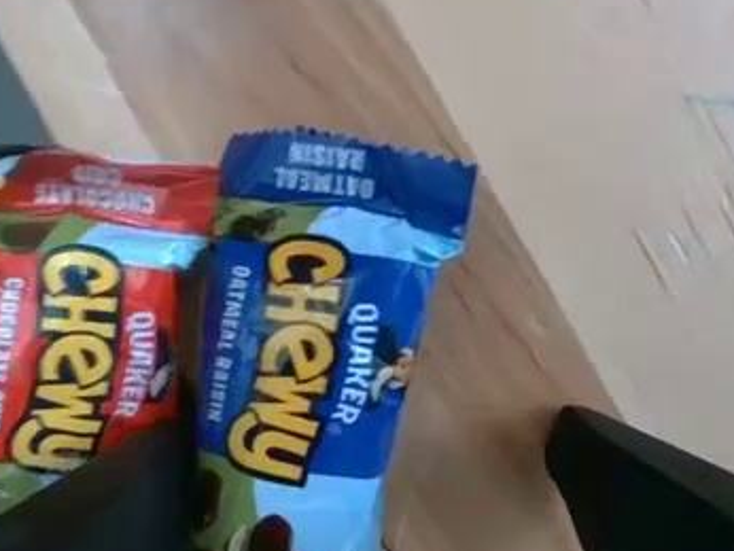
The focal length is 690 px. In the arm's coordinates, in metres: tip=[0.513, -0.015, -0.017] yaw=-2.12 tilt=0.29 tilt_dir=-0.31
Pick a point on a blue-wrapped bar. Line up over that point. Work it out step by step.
Blue-wrapped bar: at (298, 397)
Spot straight below the gripper: (385, 438)
Error right in the picture ≈ -0.011 m
Error up in the picture ≈ 0.012 m
Picture right, in the arm's axes = (cos(yaw), sin(yaw)) = (cos(-2.12), sin(-2.12)) = (-0.522, -0.853)
Picture up, in the arm's axes = (-sin(yaw), cos(yaw)) = (0.853, -0.522)
Move = error right × picture right + error up × picture up = -0.011 × (-0.522, -0.853) + 0.012 × (0.853, -0.522) = (0.016, 0.003) m
New position = tip + move = (0.513, -0.015) + (0.016, 0.003) = (0.529, -0.012) m
Distance to move = √(0.016² + 0.003²) = 0.016 m
Already lined up (within 0.02 m)? 0.016 < 0.02, so yes
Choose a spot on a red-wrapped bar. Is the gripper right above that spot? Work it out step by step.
Red-wrapped bar: at (54, 342)
Spot straight below the gripper: (385, 438)
Error right in the picture ≈ -0.041 m
Error up in the picture ≈ 0.019 m
Picture right, in the arm's axes = (cos(yaw), sin(yaw)) = (cos(-2.12), sin(-2.12)) = (-0.522, -0.853)
Picture up, in the arm's axes = (-sin(yaw), cos(yaw)) = (0.853, -0.522)
Move = error right × picture right + error up × picture up = -0.041 × (-0.522, -0.853) + 0.019 × (0.853, -0.522) = (0.038, 0.025) m
New position = tip + move = (0.513, -0.015) + (0.038, 0.025) = (0.551, 0.010) m
Distance to move = √(0.038² + 0.025²) = 0.045 m
Lined up (within 0.02 m)? 0.045 ≥ 0.02, so no
